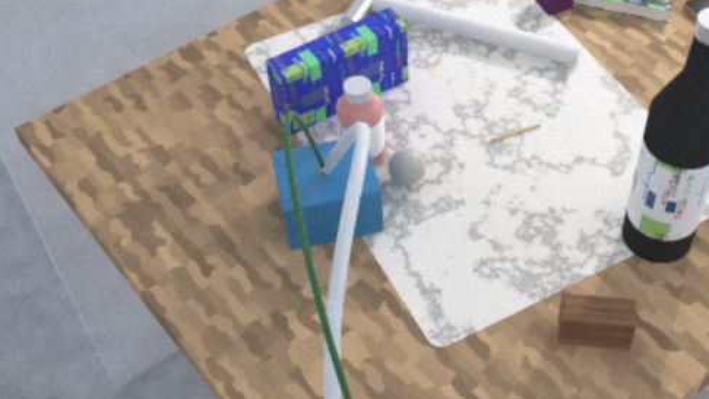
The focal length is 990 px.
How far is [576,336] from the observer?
0.951m

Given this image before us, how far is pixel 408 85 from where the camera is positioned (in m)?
1.214

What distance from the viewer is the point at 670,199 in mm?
941

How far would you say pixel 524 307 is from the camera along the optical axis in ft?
3.269

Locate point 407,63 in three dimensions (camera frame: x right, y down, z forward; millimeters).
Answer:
(64, -165, 1195)

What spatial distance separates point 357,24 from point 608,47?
13.14 inches

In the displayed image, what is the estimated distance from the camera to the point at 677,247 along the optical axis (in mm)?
1000

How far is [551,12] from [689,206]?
1.383 ft

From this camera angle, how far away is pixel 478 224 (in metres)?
1.069

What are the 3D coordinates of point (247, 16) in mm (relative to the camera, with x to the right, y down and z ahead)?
(-141, -242, 1316)

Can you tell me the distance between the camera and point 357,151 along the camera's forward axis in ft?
2.794

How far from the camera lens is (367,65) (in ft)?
3.803
